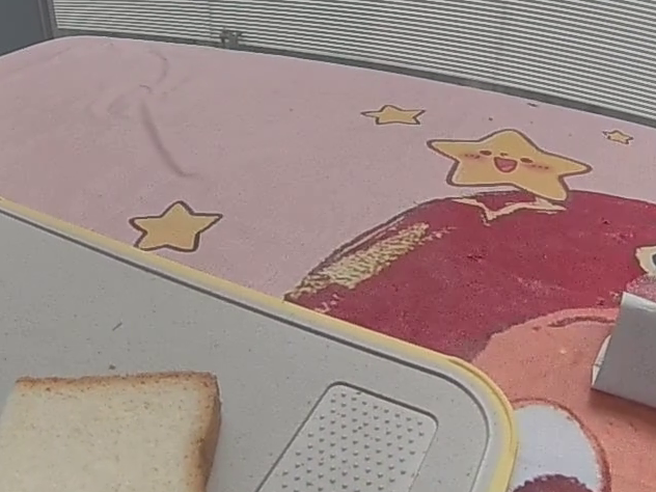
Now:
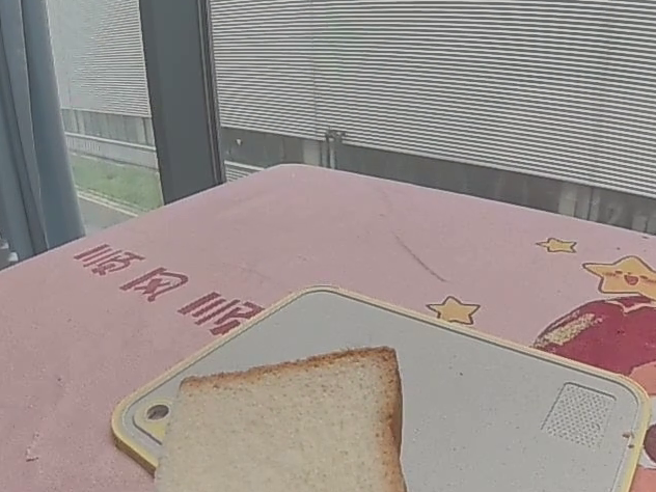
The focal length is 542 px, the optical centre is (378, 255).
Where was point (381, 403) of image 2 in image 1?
moved
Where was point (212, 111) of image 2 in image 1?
[45, 11]
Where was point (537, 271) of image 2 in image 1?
[347, 154]
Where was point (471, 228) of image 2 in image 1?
[266, 97]
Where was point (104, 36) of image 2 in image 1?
out of view
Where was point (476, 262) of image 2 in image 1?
[252, 143]
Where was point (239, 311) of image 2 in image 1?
out of view
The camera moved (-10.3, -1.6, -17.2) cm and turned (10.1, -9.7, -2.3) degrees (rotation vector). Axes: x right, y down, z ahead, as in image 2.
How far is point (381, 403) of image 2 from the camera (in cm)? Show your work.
In image 1: it moved, so can't triangulate
Estimated depth ≈ 10.8 cm
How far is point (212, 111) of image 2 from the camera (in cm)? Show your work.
In image 1: (45, 11)
Lens distortion: too large to triangulate
Estimated depth ≈ 144.5 cm
